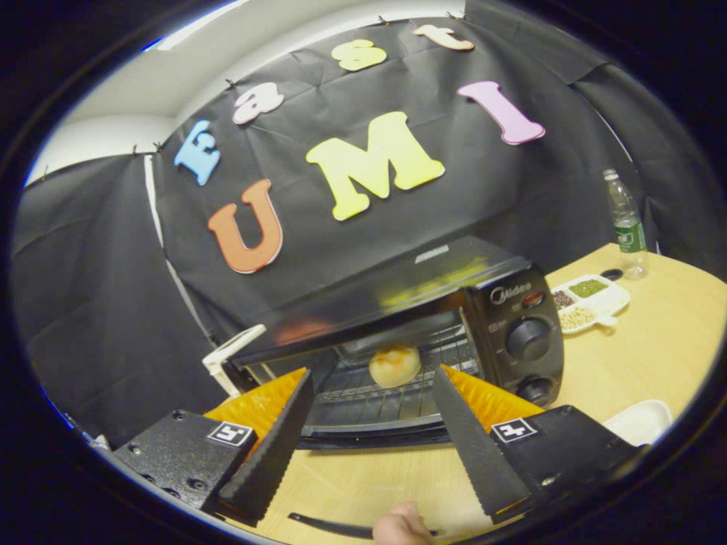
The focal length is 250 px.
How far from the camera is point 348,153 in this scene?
662 mm

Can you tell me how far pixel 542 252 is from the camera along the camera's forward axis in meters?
0.55

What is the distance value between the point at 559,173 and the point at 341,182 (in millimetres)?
668

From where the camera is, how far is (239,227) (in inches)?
30.79

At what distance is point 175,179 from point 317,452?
1269mm

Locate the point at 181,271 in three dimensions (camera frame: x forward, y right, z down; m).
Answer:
(0.872, -0.817, -0.011)

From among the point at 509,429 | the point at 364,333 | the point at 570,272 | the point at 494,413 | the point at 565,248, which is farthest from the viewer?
the point at 565,248

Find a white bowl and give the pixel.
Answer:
(639,421)

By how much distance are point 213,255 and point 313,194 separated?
493 mm

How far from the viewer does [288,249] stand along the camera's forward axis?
0.75 m

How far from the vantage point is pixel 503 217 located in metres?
0.57

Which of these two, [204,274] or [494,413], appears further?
[204,274]

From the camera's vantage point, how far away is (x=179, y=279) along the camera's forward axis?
2.894 ft

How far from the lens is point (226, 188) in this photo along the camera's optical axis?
769 mm

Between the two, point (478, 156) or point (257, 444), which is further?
point (478, 156)

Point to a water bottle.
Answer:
(628,227)

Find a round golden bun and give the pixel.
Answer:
(396, 365)

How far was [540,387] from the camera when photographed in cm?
15.2

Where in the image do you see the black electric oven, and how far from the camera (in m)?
(511, 302), 0.151 m

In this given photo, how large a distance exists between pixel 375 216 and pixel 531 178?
1.569 ft

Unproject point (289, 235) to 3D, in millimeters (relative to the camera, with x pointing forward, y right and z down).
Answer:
(743, -234, -135)
